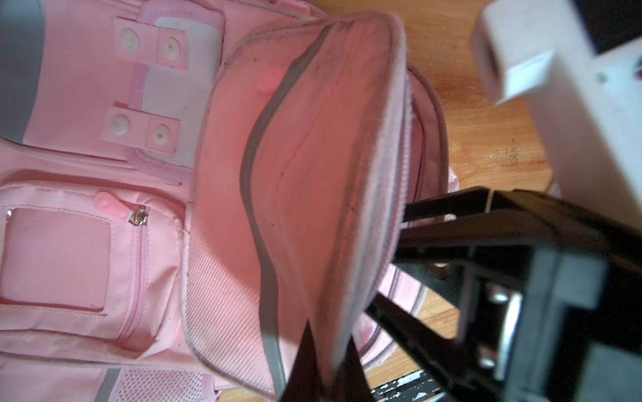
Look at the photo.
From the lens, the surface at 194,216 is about 15 cm away.
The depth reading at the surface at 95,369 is 18 cm.
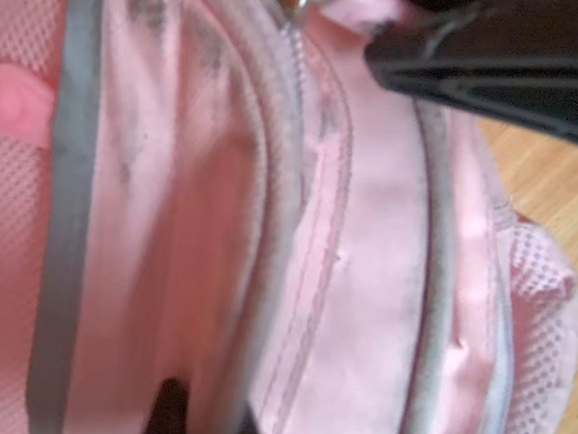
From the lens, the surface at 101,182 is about 9 cm away.
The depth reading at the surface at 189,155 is 8 cm.
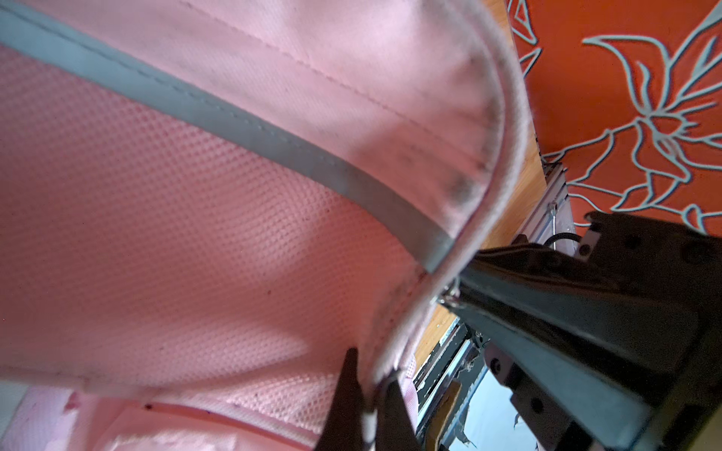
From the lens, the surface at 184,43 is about 6 cm away.
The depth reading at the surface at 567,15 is 42 cm.
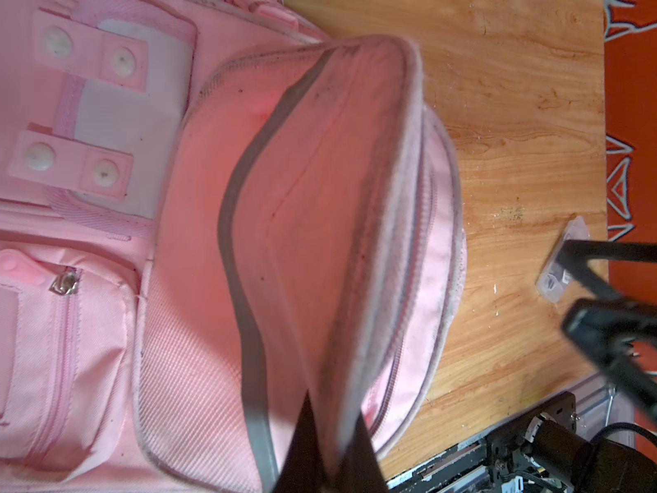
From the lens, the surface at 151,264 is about 15 cm away.
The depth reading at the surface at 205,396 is 13 cm.
